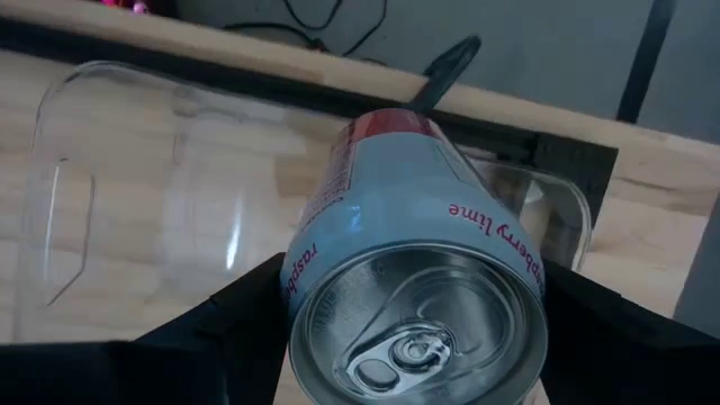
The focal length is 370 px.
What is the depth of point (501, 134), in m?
0.256
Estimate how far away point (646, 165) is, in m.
0.286
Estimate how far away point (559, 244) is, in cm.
28.0
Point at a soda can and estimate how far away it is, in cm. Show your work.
Pixel: (413, 276)
Opposite edges: (286, 258), (539, 255)
Apparent size = √((539 - 286)² + (258 - 255)²) = 253 px
True size ≈ 5.6 cm
Depth = focal length · true size / apparent size = 370 · 5.6 / 253 = 8.2 cm
